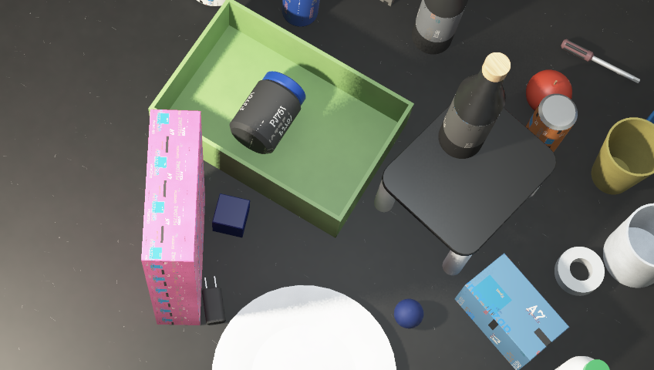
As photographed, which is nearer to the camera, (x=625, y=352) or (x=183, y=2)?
(x=625, y=352)

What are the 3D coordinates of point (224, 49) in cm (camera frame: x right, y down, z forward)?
(-14.8, -19.5, 173.0)

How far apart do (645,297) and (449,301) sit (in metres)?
0.275

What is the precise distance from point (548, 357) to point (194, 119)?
604mm

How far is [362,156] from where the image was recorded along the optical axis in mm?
1693

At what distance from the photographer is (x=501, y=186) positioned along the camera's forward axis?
62.19 inches

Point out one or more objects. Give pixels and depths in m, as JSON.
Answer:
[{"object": "screwdriver", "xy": [590, 56], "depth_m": 1.760}, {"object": "cup", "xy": [628, 153], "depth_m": 1.701}]

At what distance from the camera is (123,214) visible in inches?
64.57

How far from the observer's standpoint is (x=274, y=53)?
5.690ft

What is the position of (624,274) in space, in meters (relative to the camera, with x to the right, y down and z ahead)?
(0.404, 0.122, 1.635)

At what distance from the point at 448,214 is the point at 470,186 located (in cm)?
5.0

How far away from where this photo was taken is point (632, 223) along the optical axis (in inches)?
65.86

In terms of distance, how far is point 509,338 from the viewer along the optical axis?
1.554 m

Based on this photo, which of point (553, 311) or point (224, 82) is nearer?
point (553, 311)

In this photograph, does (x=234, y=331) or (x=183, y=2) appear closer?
(x=234, y=331)

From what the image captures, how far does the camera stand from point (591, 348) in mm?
1631

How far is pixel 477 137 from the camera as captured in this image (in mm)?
1517

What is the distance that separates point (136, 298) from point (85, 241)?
10.6 cm
